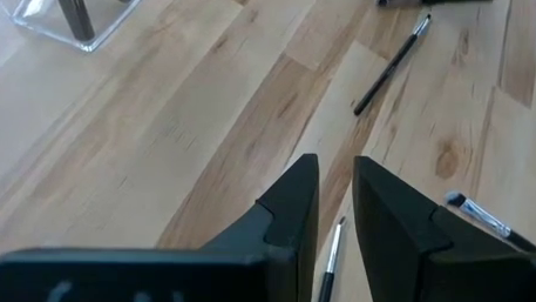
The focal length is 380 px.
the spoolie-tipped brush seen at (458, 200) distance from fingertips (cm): 20.0
